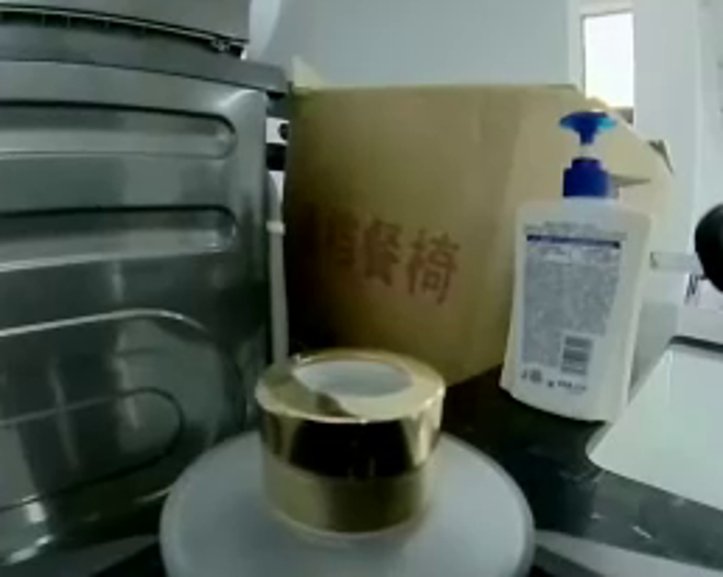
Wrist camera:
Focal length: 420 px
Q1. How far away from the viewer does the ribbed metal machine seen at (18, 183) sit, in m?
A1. It's about 0.281 m away.

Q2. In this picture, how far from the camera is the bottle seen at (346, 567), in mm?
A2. Maybe 67 mm.

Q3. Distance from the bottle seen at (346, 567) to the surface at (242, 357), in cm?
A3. It comes to 42.2 cm.

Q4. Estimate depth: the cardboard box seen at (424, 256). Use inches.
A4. It's 21.6 in away.

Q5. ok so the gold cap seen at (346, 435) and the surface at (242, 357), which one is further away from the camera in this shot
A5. The surface at (242, 357).

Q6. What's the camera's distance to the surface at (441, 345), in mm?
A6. 549 mm.

